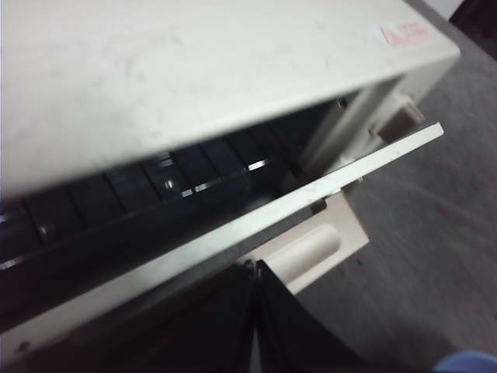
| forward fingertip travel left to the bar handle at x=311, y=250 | 58 mm |
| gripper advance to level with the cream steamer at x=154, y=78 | 21 mm |
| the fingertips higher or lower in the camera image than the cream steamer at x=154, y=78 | Lower |
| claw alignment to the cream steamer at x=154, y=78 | 35 mm left, 63 mm up |
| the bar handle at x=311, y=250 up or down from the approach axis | Down |
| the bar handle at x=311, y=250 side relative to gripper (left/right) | Right |
